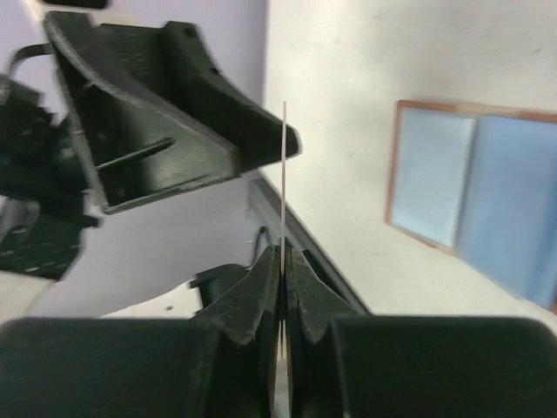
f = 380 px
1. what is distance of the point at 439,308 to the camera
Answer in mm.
Around 291 mm.
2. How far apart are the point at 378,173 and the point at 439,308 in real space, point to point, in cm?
Around 13.1 cm.
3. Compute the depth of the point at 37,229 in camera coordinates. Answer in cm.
Around 28.7 cm.
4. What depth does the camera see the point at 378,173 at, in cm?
Around 35.2 cm.
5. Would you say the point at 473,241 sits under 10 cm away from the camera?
Nope.
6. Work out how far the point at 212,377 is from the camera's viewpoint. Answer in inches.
Around 1.3 in.
